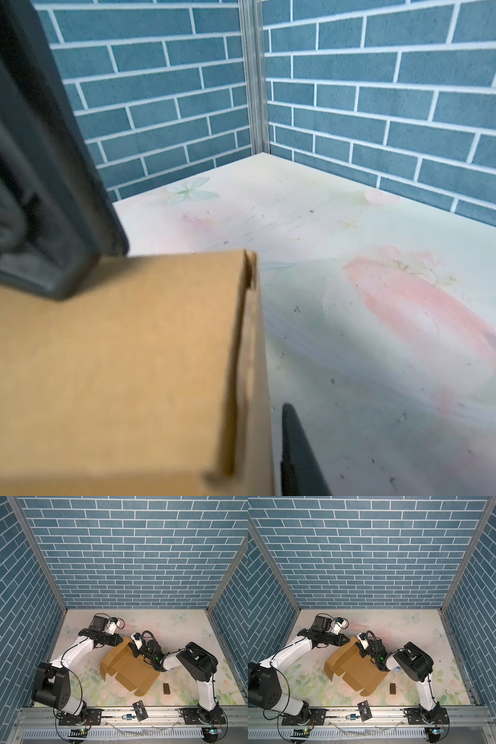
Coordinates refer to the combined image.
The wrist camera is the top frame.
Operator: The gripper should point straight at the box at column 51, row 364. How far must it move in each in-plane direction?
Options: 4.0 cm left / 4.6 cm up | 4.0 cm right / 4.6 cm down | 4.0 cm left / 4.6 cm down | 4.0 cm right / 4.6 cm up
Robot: 4.0 cm left / 4.6 cm up
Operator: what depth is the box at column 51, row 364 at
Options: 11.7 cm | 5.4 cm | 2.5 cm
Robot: 5.4 cm
